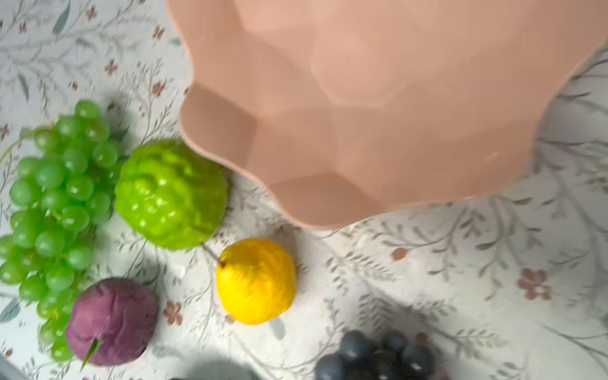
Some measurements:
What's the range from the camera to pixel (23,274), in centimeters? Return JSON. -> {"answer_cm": 26.8}
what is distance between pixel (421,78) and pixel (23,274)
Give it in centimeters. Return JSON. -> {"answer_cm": 31.4}
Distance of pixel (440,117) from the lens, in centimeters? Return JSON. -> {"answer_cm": 22.6}
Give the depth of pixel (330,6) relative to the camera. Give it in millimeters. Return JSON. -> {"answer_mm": 282}
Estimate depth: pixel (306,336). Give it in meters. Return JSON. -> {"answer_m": 0.258}
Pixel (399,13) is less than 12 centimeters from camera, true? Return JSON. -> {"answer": false}
